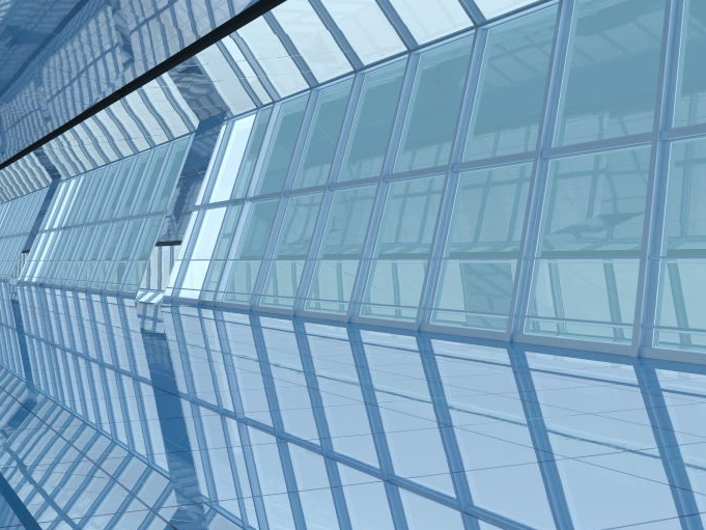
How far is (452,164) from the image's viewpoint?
13435mm

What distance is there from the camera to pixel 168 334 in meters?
12.2

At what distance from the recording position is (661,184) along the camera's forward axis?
9.87 meters

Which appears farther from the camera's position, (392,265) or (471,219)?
(471,219)

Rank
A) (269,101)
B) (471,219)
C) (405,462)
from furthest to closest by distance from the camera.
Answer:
(471,219), (269,101), (405,462)

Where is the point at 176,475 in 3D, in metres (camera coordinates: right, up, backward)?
(-0.76, -0.85, -4.28)

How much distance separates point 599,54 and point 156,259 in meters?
34.3

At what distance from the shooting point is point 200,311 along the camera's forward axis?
701 inches

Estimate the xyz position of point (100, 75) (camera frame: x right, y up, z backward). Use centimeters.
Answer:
(-399, 283, -1363)

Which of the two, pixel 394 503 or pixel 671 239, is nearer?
pixel 394 503

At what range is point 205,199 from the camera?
20.5 metres

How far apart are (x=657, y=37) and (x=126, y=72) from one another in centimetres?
4328

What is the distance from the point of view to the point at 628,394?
689 cm

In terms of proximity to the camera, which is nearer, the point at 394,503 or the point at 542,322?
the point at 394,503

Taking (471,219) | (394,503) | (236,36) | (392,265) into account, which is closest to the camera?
(394,503)

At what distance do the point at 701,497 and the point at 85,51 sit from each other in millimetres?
10595

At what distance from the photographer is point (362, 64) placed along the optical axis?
1624 cm

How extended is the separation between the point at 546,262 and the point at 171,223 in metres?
27.3

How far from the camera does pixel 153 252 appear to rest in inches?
860

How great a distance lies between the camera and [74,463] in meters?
4.51

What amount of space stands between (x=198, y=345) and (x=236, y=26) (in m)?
3.62

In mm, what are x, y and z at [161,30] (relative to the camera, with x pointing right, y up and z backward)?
(-2433, 2820, -10806)

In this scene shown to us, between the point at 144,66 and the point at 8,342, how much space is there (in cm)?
414
